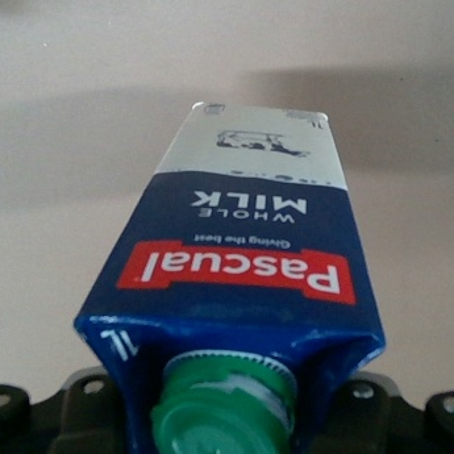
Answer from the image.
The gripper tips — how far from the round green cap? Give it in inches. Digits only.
2.4
